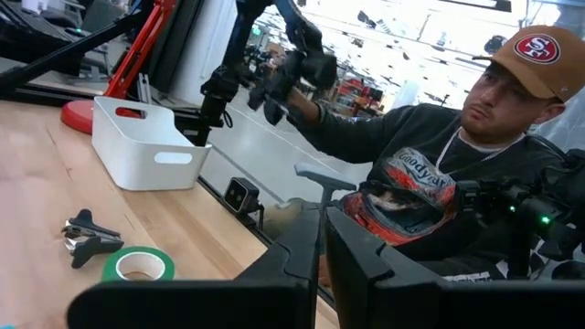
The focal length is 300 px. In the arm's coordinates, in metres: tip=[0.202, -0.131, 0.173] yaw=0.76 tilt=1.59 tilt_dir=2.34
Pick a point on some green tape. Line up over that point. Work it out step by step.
Green tape: pixel (134, 260)
Going straight down, the gripper lands: below the image
Offset right in the image ~ -0.108 m
Offset up in the image ~ 0.152 m
Image right, in the arm's axes = (cos(yaw), sin(yaw)) = (cos(0.76), sin(0.76)) = (0.725, 0.689)
Image up, in the arm's axes = (-sin(yaw), cos(yaw)) = (-0.689, 0.725)
Move = offset right * image right + offset up * image up = -0.108 * (0.725, 0.689) + 0.152 * (-0.689, 0.725) = (-0.183, 0.036) m
New position = tip + move = (0.202, -0.131) + (-0.183, 0.036) = (0.019, -0.095) m
Distance to move = sqrt((-0.183)**2 + 0.036**2) = 0.187 m
Lined up before moving (within 0.02 m)? 0.187 >= 0.02, so no
